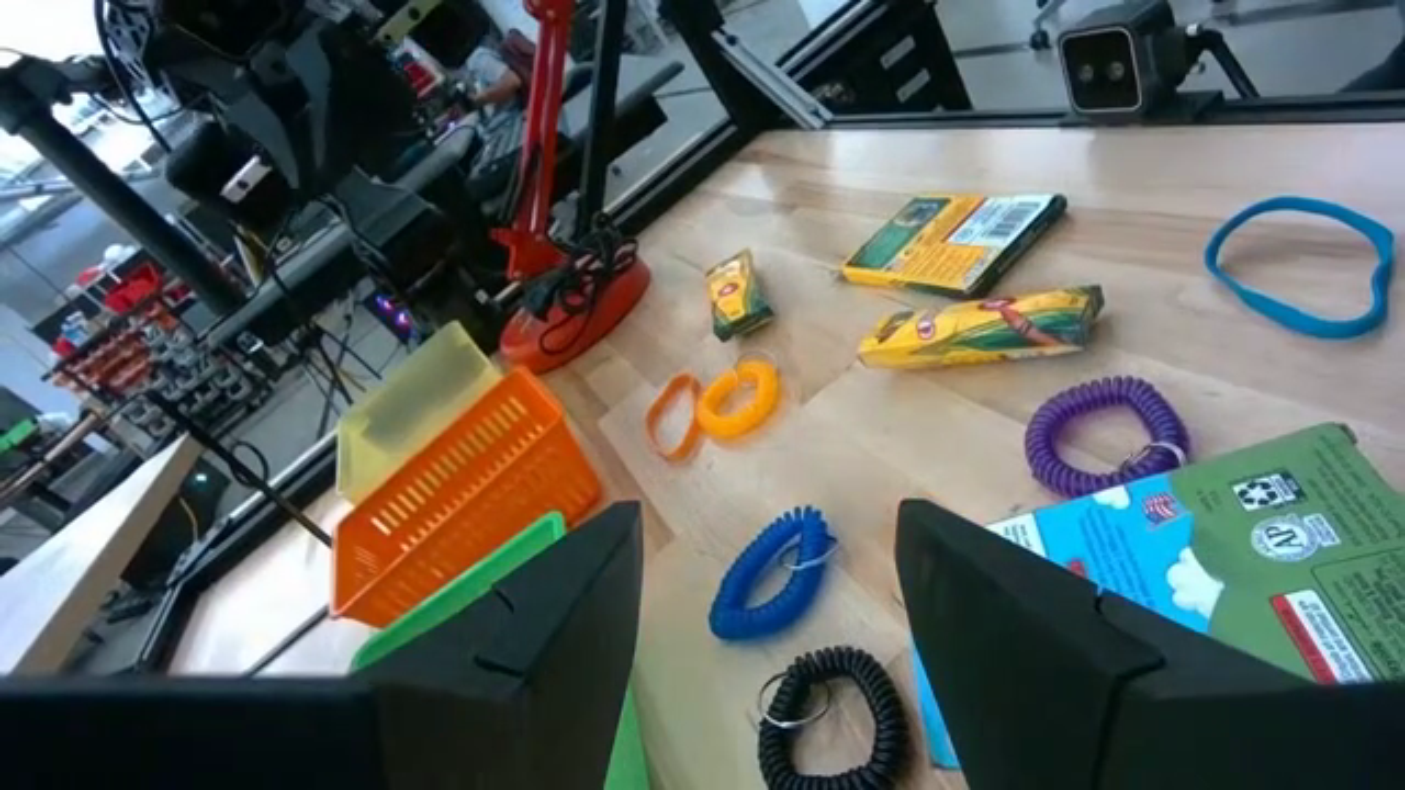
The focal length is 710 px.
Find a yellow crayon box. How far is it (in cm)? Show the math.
Location: (1017, 328)
Opposite edges: (858, 348), (1095, 316)
Span in pixels = √((1095 - 858)² + (348 - 316)²) = 239 px
True span ≈ 9.8 cm
Distance = focal length · true span / span in pixels = 710 · 9.8 / 239 = 29.1 cm
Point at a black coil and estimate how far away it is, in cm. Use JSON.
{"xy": [837, 661], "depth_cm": 22.9}
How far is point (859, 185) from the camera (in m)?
0.506
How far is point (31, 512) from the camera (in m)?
3.454
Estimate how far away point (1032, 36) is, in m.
2.735
